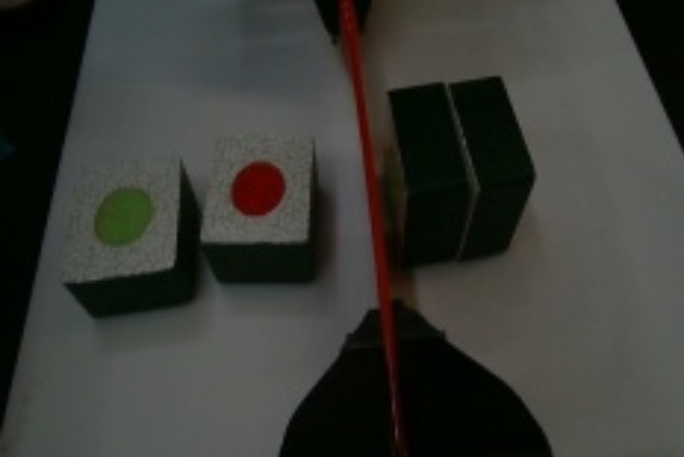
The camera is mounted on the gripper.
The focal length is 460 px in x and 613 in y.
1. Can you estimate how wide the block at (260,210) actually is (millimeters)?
~37 mm
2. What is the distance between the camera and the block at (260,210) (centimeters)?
~15.3 cm
